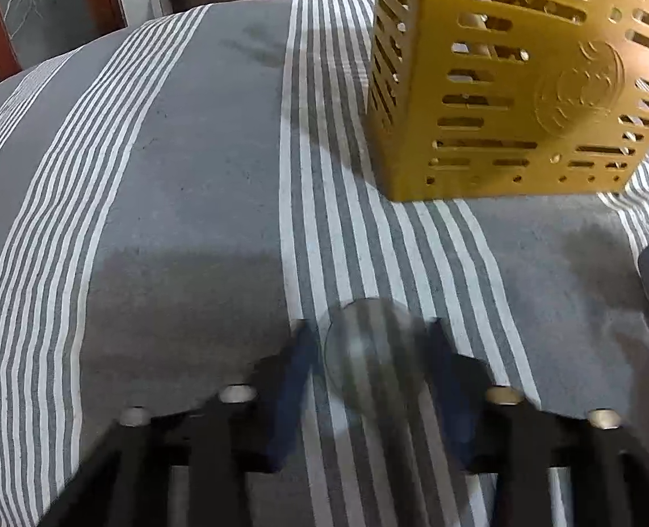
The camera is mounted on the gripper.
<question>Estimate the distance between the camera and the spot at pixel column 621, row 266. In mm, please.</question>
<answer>127</answer>
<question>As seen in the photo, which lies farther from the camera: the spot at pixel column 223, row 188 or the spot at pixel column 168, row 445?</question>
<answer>spot at pixel column 223, row 188</answer>
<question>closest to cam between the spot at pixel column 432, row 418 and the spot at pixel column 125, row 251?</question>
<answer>spot at pixel column 432, row 418</answer>
